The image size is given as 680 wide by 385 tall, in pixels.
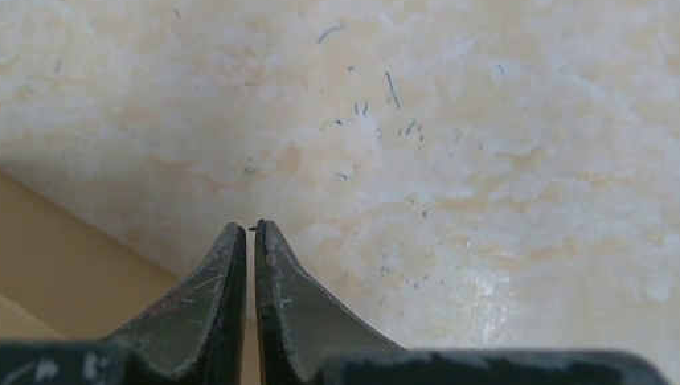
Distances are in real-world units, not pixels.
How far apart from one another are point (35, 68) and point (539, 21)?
1.094ft

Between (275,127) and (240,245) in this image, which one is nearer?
(240,245)

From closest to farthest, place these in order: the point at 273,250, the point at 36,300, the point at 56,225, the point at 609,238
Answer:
1. the point at 273,250
2. the point at 36,300
3. the point at 56,225
4. the point at 609,238

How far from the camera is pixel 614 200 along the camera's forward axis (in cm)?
35.3

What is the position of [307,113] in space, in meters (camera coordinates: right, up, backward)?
(-0.021, 0.050, -0.361)

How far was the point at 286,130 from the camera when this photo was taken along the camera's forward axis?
1.184ft

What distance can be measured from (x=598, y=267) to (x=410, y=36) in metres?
0.175

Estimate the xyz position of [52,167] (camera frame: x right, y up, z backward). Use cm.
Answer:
(-19.3, 1.6, -36.2)

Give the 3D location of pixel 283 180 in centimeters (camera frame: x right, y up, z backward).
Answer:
(-3.6, 0.8, -35.8)

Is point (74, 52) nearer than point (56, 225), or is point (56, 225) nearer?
point (56, 225)

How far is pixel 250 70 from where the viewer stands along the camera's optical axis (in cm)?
36.5

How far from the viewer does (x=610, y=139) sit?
1.168ft

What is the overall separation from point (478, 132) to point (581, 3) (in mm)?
103

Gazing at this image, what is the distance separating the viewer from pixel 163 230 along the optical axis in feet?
1.172

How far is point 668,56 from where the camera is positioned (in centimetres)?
35.9

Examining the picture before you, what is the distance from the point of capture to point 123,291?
0.256 m

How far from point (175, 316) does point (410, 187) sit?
0.921 ft

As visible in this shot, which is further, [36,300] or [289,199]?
[289,199]

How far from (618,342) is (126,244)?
0.296m

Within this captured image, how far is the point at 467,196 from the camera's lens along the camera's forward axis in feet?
1.165

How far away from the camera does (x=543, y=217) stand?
35.3cm

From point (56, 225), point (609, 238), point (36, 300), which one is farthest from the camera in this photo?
point (609, 238)

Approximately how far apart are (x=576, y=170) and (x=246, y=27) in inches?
8.69
